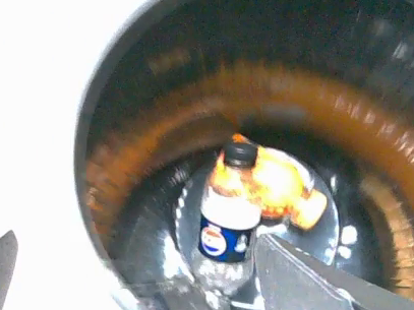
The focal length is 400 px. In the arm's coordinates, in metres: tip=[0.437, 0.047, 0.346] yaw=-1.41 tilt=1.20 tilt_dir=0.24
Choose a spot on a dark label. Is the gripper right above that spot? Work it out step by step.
Dark label: at (229, 226)
Going straight down, the gripper lands at: (201, 294)
Offset right in the picture ≈ 0.033 m
Offset up in the picture ≈ 0.056 m
Picture right, in the arm's axes = (cos(yaw), sin(yaw)) = (cos(-1.41), sin(-1.41)) = (0.160, -0.987)
Picture up, in the arm's axes = (-sin(yaw), cos(yaw)) = (0.987, 0.160)
Move = offset right · picture right + offset up · picture up = 0.033 · (0.160, -0.987) + 0.056 · (0.987, 0.160) = (0.061, -0.024) m
New position = tip + move = (0.437, 0.047) + (0.061, -0.024) = (0.498, 0.023) m
Distance to move = √(0.061² + (-0.024)²) = 0.066 m
Lined up (within 0.02 m)? 0.066 ≥ 0.02, so no
